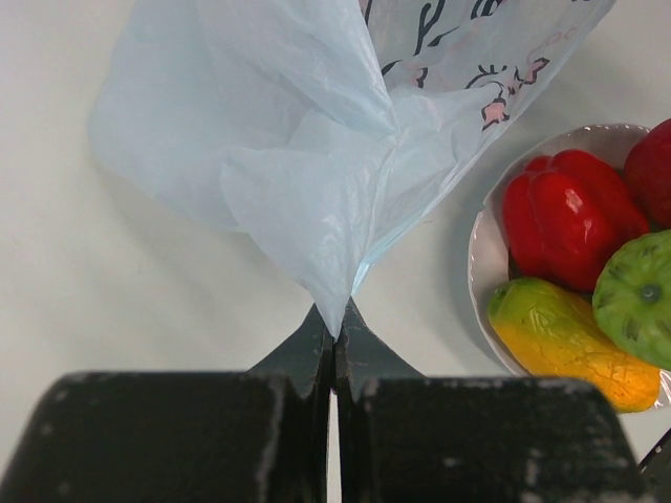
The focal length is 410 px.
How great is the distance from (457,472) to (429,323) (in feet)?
1.00

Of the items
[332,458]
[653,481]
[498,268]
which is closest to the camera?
[332,458]

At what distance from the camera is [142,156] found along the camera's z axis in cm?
32.3

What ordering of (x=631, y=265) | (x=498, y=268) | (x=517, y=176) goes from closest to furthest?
(x=631, y=265), (x=517, y=176), (x=498, y=268)

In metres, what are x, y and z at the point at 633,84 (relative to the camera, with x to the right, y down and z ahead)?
(0.244, -0.141, 0.336)

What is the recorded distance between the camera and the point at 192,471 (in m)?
0.03

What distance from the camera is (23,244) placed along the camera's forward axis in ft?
1.08

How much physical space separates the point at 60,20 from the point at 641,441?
587mm

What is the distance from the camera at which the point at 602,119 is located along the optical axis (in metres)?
0.34

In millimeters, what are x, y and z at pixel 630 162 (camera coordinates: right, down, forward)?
(195, -61, 271)

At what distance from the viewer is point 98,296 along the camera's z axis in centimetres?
32.9

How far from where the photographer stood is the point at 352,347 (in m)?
0.10

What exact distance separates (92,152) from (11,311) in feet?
0.47

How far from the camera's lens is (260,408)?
3.3 centimetres

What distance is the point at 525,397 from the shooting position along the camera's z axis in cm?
3.4

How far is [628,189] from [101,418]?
1.026ft

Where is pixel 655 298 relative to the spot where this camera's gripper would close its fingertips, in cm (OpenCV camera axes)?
(15.5, 0.3, 4.7)

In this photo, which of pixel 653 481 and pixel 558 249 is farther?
pixel 653 481

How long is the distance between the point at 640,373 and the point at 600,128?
0.17 meters

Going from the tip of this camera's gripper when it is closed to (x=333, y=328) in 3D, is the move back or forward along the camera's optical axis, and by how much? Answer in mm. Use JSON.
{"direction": "back", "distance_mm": 42}

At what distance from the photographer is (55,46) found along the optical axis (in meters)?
0.34

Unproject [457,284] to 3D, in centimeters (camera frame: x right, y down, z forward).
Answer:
(9.5, 2.4, 32.9)

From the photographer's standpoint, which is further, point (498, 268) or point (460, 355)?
point (460, 355)

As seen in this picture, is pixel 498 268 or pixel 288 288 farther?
pixel 288 288

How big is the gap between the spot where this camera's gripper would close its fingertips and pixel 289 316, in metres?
0.18

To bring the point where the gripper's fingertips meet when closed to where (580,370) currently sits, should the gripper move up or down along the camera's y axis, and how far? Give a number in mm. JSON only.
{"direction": "down", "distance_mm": 50}

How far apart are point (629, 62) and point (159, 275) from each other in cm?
42.5
